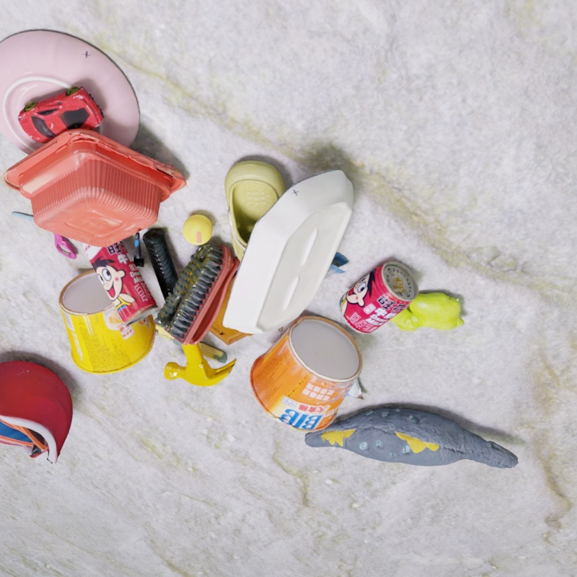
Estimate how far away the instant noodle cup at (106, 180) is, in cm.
90.5
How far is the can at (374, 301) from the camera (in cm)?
99.0
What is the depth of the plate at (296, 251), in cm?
91.0
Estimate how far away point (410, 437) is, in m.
1.19
